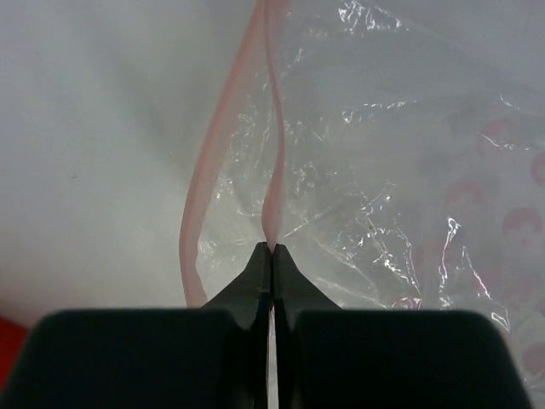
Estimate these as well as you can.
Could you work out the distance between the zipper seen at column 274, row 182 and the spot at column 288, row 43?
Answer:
approx 8.9cm
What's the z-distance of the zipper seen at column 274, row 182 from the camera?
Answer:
It's roughly 23.2cm from the lens.
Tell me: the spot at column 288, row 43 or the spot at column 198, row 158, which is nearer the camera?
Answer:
It looks like the spot at column 288, row 43 is nearer.
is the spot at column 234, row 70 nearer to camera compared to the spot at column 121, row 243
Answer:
Yes
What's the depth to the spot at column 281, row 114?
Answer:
Somewhere near 21.9cm.
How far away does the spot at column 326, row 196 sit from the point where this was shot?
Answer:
Roughly 23.4cm from the viewpoint.
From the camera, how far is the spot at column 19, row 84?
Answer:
22.3cm from the camera.
